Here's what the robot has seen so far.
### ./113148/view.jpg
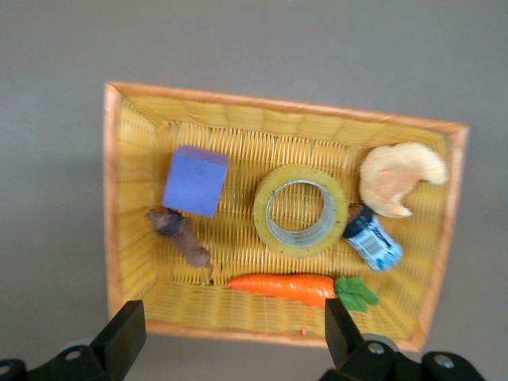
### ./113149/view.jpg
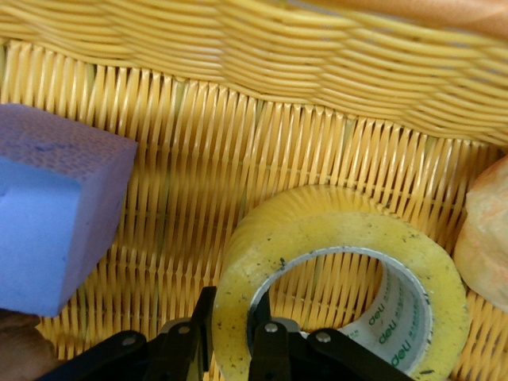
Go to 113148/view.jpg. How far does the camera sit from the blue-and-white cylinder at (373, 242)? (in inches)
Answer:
14.8 inches.
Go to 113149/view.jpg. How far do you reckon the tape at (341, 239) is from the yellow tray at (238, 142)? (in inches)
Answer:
2.8 inches.
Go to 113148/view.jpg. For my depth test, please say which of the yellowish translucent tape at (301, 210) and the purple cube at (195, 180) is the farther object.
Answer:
The yellowish translucent tape.
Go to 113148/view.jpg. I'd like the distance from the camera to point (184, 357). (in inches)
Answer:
17.5 inches.
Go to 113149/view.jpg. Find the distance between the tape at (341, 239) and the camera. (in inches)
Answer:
4.7 inches.
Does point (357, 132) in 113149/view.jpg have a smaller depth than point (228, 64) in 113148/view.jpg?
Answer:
Yep.
